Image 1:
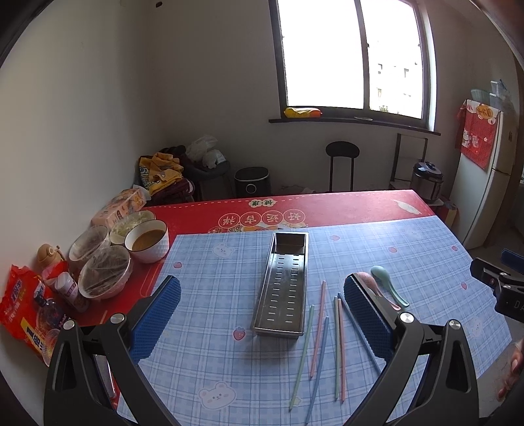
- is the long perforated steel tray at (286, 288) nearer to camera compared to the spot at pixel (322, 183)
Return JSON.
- {"result": true}
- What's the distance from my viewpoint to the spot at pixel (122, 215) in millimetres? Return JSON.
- {"result_mm": 694}
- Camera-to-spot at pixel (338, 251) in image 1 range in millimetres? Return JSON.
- {"result_mm": 517}
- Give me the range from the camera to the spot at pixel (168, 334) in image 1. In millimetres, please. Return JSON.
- {"result_mm": 351}
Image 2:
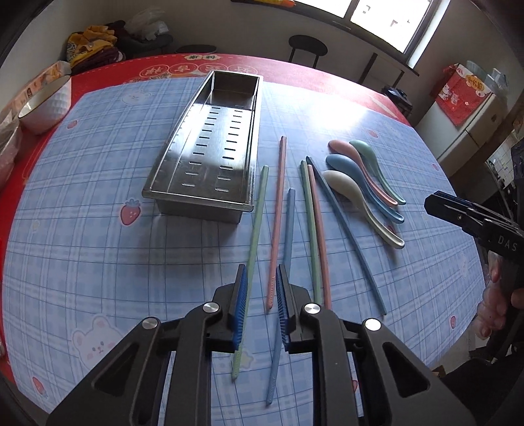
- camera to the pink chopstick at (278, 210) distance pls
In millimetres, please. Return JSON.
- {"result_mm": 214}
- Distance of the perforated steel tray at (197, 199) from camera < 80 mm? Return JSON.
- {"result": false}
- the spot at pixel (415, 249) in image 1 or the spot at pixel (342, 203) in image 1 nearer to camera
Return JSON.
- {"result": "spot at pixel (415, 249) in image 1"}
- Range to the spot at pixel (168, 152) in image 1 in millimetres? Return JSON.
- {"result_mm": 1157}
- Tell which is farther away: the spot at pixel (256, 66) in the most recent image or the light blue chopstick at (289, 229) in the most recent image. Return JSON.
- {"result": "spot at pixel (256, 66) in the most recent image"}
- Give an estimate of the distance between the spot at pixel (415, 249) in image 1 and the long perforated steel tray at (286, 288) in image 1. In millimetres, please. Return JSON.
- {"result_mm": 413}
